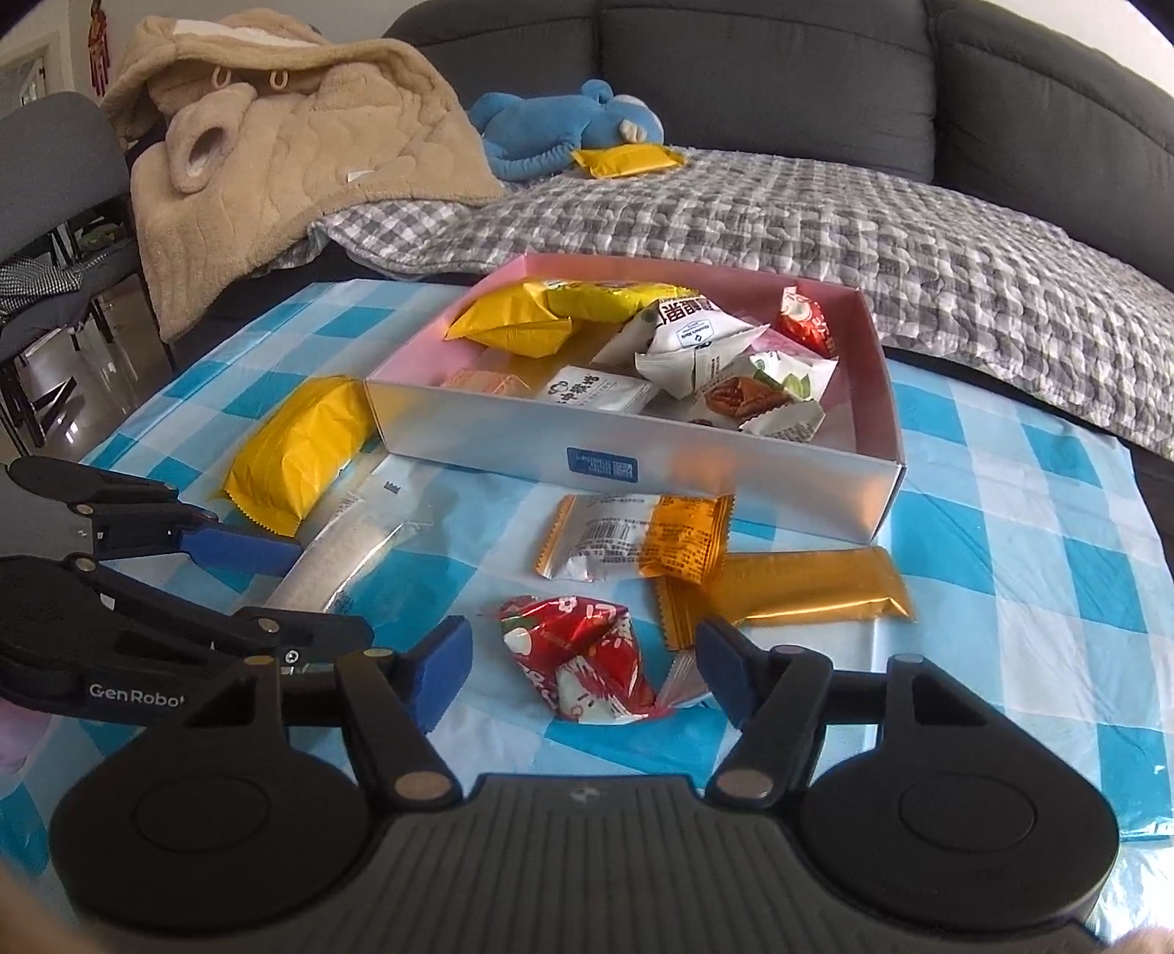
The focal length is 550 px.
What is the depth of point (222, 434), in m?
0.323
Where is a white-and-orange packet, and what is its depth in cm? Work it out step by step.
Location: (617, 544)
Edge pixels: (545, 537), (726, 538)
Apparent span = sqrt((726 - 545)^2 + (538 - 537)^2) = 181 px
True span ≈ 7.4 cm
Distance from the camera = focal length * true span / apparent span = 550 * 7.4 / 181 = 22.5 cm
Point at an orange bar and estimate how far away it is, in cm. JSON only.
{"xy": [808, 591], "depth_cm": 19.1}
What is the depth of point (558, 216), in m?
0.449
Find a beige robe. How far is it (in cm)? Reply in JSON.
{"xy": [294, 140], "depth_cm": 58.4}
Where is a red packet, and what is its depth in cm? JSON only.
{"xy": [588, 657], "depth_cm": 15.6}
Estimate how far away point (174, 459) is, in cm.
30.6
